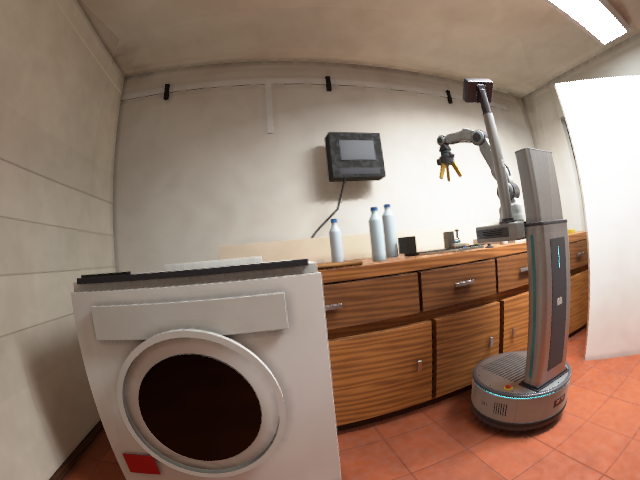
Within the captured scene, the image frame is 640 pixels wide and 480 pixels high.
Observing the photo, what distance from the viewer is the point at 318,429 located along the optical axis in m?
0.948

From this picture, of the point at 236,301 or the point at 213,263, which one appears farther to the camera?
the point at 213,263

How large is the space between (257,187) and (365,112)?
1156mm

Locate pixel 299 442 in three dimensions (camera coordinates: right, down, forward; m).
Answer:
(-0.077, 0.758, 0.930)

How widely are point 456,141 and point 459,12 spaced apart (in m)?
1.213

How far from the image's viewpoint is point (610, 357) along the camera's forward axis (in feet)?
4.133

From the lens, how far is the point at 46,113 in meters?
1.003

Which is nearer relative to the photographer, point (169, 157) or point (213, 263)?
point (213, 263)

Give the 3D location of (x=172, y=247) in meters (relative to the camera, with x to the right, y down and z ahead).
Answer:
(-1.106, 0.056, 2.036)

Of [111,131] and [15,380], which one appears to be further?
[111,131]

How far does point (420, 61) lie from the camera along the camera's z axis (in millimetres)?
2374

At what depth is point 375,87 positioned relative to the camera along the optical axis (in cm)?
245.1

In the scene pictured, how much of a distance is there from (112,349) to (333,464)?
0.945 metres

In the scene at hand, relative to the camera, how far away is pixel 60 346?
3.510 feet

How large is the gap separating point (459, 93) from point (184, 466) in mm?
3675

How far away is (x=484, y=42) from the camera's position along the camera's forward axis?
196.0cm

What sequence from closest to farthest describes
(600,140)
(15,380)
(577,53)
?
(15,380) → (600,140) → (577,53)

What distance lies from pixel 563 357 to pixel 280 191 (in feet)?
7.015

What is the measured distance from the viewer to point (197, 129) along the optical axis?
2113 millimetres

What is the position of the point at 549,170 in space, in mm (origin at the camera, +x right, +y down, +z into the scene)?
(1058, -320, 1055)

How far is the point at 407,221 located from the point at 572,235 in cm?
146.7

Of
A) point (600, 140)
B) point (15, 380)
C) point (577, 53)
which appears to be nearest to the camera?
point (15, 380)

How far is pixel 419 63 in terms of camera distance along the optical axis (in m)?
2.410
